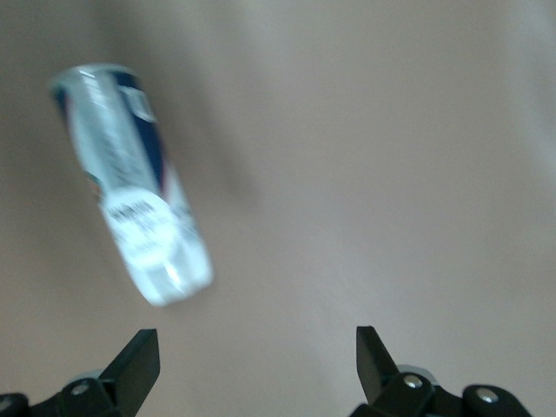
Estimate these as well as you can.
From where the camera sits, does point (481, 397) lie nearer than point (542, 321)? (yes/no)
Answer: Yes.
